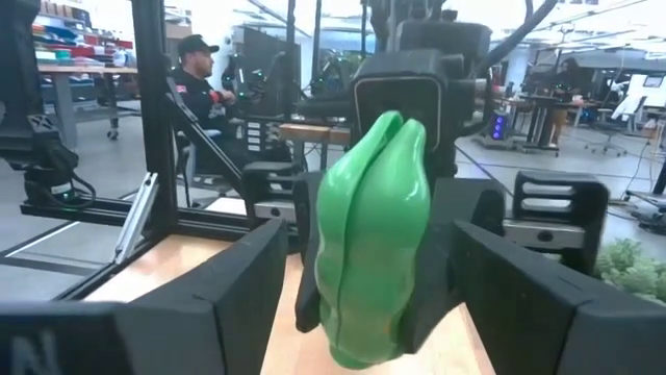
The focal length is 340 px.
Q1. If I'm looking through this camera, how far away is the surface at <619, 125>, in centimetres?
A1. Maybe 450.6 centimetres.

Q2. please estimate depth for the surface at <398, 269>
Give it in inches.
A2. About 3.7 inches.

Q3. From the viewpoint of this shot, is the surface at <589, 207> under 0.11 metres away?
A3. no

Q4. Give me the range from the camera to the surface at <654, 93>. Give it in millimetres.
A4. Close to 4232 millimetres.

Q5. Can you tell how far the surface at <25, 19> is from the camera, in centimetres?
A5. 53.1 centimetres or so.

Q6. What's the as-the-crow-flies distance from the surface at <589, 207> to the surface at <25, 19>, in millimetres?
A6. I get 765 millimetres.

